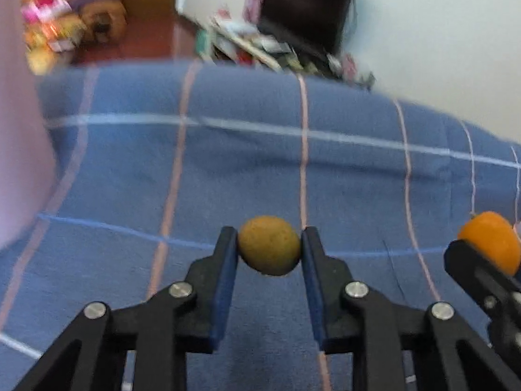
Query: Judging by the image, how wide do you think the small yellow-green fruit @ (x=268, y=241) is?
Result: 2.5 centimeters
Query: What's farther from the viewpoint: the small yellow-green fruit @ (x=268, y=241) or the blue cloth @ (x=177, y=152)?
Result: the blue cloth
